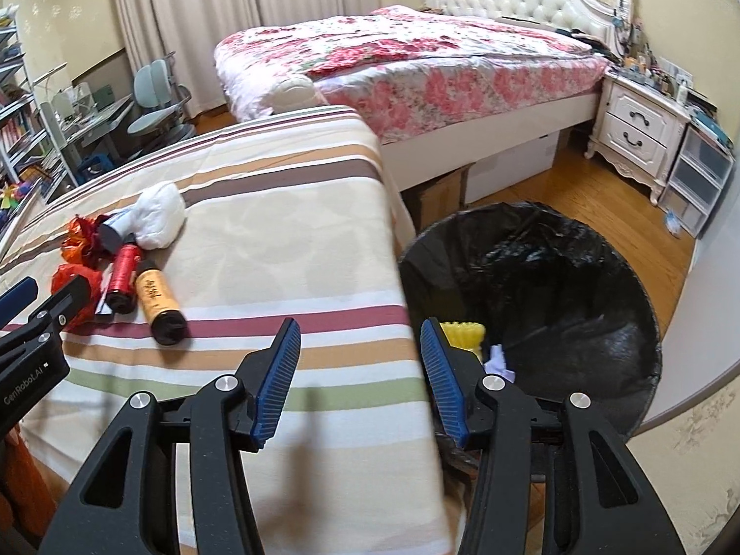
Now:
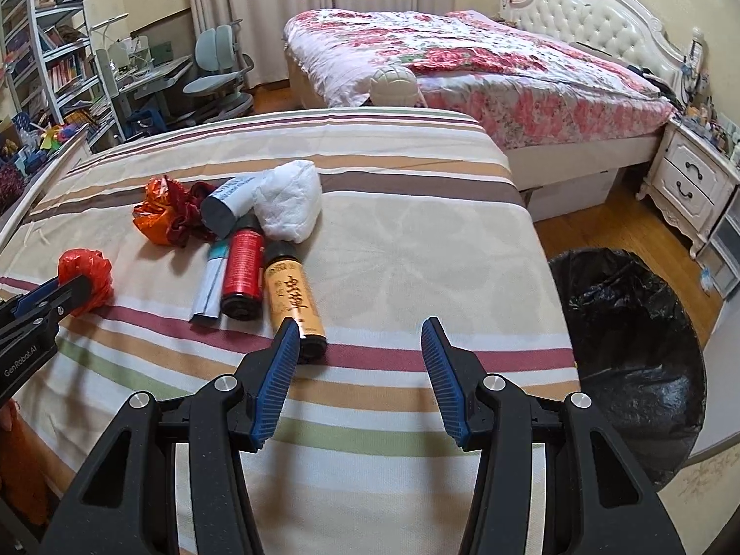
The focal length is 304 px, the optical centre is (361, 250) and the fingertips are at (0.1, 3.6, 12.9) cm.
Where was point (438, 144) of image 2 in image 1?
[301, 140]
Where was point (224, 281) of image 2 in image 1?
[109, 284]
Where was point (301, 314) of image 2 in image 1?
[156, 301]
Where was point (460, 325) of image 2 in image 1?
[272, 294]
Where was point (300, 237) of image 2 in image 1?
[160, 243]
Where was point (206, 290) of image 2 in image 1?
[103, 295]
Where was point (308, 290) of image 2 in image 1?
[164, 282]
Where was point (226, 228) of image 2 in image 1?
[117, 247]
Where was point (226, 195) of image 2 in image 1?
[114, 220]
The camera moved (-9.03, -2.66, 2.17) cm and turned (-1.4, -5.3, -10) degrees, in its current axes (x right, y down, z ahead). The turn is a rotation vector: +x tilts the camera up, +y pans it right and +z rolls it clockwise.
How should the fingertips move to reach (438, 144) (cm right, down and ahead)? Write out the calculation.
Match in image 1: (301, 140)
Lens distortion: too large to triangulate
Estimated depth ≈ 28.4 cm
Right of the camera ≈ 7.7 cm
Down from the camera ≈ -10.6 cm
From the fingertips = (right, down, depth) - fingertips = (7.7, -10.6, 28.4) - (0.1, 3.6, 12.9) = (7.6, -14.2, 15.5) cm
Is that point where the fingertips would close? no
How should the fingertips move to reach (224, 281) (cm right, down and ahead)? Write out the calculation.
Match in image 1: (109, 284)
Lens distortion: too large to triangulate
Estimated depth ≈ 15.4 cm
Right of the camera ≈ -7.5 cm
Down from the camera ≈ 1.7 cm
From the fingertips = (right, down, depth) - fingertips = (-7.5, 1.7, 15.4) - (0.1, 3.6, 12.9) = (-7.6, -1.9, 2.5) cm
Is that point where the fingertips would close? no
